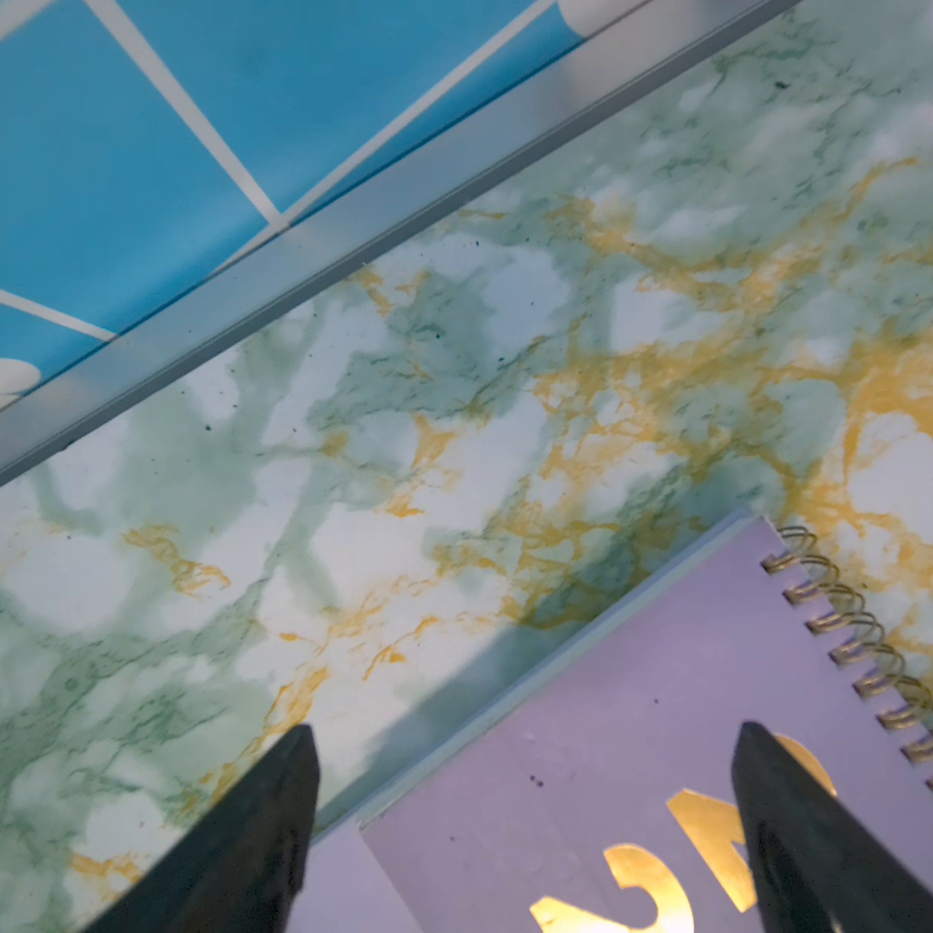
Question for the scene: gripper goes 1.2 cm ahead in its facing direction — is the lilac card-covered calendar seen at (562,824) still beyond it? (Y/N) Y
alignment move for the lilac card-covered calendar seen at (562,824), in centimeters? right by 1.3 and down by 6.3
